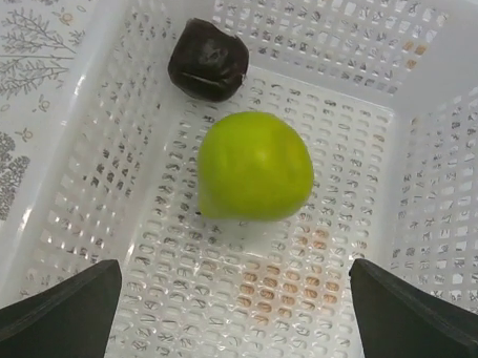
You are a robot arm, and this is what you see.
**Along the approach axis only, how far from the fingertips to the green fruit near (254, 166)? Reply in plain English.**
The approach-axis offset between the TCP and the green fruit near (254, 166) is 9.6 cm.

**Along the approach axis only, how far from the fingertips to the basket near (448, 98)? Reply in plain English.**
The approach-axis offset between the TCP and the basket near (448, 98) is 18.6 cm.

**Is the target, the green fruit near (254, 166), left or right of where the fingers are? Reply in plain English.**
To reach the green fruit near (254, 166), the hand has to go right.

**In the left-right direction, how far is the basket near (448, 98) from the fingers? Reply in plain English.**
Laterally, the basket near (448, 98) lies away from the gripper tips by 15.8 cm right.

